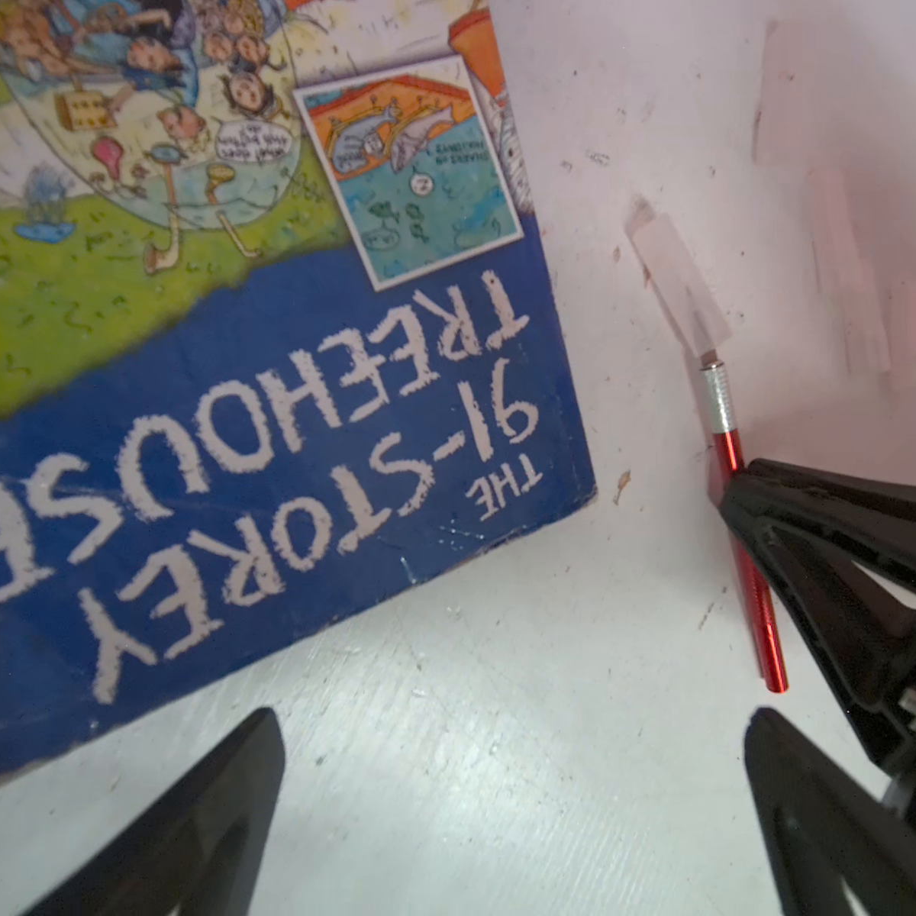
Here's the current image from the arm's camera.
Robot, is the book under 6 cm from your finger tips?
=> No
